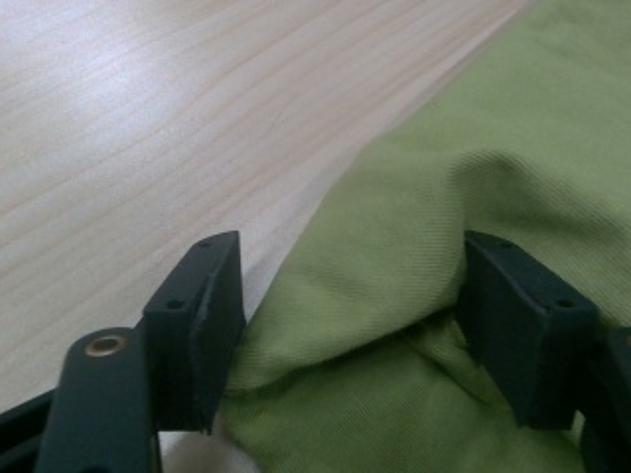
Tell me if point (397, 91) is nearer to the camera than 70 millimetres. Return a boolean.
False

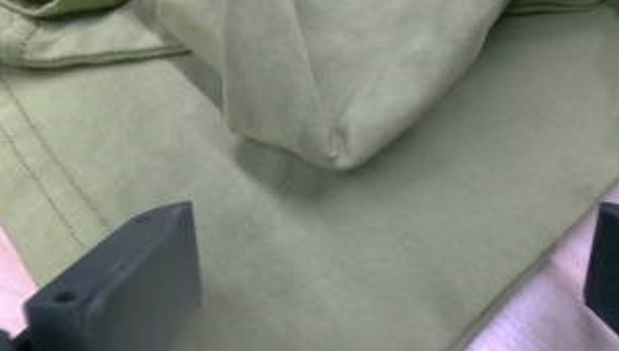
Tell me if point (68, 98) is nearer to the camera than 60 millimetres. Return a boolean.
False

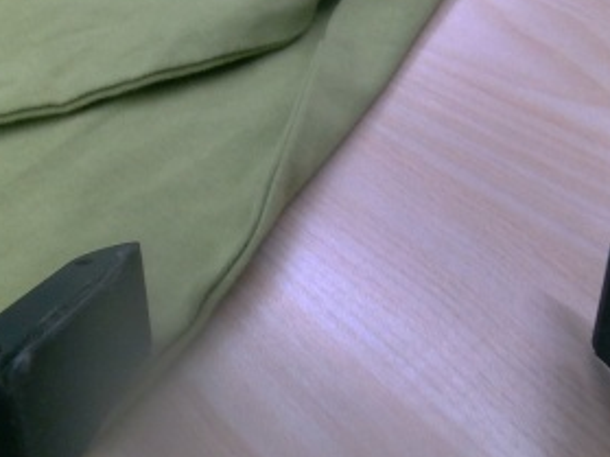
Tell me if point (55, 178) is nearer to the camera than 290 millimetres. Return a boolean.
True

